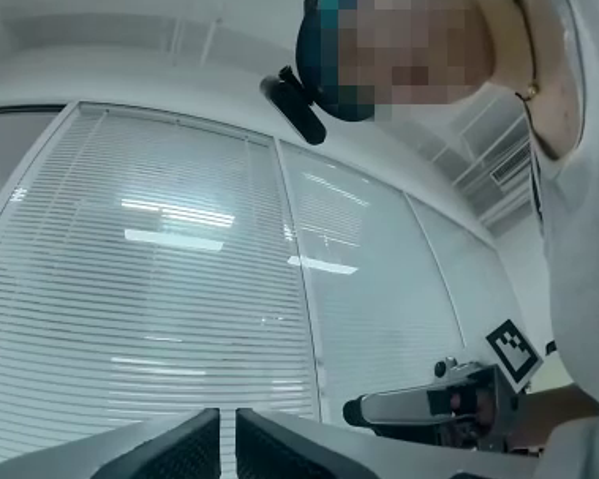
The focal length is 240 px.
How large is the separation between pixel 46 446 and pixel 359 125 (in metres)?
2.77

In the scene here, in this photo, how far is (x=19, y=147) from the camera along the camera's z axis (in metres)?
0.71

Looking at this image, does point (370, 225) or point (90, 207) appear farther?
point (370, 225)

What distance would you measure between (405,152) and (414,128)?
0.35 metres

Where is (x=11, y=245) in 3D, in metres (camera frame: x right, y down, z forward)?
(-0.811, -0.038, 0.387)

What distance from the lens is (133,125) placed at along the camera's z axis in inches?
37.02

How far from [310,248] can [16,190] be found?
1.12m

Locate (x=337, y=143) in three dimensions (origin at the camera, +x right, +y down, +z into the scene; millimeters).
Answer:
(278, -669, 1732)

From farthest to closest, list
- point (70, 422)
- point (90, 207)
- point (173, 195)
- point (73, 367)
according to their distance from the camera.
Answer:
point (173, 195), point (90, 207), point (73, 367), point (70, 422)

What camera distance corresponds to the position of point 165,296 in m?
0.58

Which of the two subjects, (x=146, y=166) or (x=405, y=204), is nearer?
(x=146, y=166)

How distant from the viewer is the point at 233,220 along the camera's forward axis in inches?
34.58

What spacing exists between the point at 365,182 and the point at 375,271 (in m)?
0.70

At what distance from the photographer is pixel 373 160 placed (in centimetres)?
190.0

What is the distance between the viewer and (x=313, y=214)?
44.12 inches

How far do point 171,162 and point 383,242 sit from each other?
3.547 feet

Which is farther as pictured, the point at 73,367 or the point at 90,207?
the point at 90,207

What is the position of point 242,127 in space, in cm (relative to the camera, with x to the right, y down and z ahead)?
(-27.2, -60.6, 124.5)

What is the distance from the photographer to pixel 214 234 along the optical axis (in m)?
0.80

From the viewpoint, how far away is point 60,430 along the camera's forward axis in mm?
243

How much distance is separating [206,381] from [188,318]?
183 millimetres

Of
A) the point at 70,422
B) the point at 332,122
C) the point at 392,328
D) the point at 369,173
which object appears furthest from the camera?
the point at 332,122

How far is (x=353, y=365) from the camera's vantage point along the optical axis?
2.530ft
